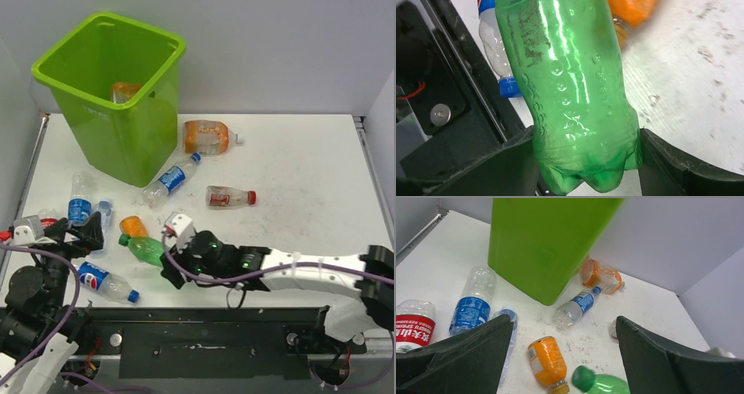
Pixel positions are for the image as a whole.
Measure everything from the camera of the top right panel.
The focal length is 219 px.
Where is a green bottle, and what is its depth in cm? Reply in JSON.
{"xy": [572, 84], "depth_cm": 9.8}
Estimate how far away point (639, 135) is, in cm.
11.8
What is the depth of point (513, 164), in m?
0.091
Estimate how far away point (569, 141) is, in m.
0.099
